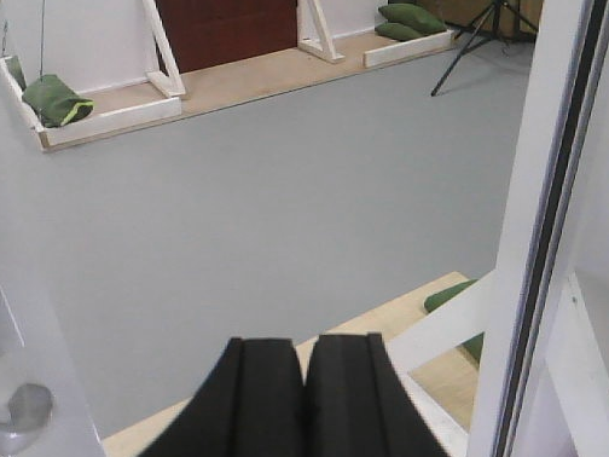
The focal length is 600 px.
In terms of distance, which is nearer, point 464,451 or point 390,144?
point 464,451

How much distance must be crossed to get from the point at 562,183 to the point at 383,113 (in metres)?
2.12

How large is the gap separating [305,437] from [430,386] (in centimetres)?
137.2

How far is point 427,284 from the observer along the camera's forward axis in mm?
1685

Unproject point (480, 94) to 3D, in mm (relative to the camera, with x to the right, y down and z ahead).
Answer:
(849, -645, 2884)

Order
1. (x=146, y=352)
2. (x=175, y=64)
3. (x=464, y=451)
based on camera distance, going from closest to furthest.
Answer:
(x=464, y=451)
(x=146, y=352)
(x=175, y=64)

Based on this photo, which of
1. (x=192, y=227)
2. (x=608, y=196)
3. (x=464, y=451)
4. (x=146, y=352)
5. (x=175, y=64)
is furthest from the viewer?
(x=175, y=64)

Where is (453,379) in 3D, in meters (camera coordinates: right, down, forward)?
(0.347, 0.350, 1.391)

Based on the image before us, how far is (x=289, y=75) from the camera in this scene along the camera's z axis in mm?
3179

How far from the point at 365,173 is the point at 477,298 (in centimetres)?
137.6

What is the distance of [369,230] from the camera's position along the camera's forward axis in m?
1.99

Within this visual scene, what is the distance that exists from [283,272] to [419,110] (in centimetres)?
131.7

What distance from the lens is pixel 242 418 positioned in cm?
9.0

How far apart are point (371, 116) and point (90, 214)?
1.32 meters

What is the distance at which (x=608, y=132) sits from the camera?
0.67 m

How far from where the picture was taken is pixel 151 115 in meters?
2.75

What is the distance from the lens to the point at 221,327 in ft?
5.37

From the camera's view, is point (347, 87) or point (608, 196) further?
point (347, 87)

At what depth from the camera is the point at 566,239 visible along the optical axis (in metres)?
0.72

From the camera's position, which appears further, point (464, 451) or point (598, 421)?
point (464, 451)

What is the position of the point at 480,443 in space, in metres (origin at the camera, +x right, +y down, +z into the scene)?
(0.297, 0.362, 1.013)

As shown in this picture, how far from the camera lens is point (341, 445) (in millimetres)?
83

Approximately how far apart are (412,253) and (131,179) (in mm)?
1158
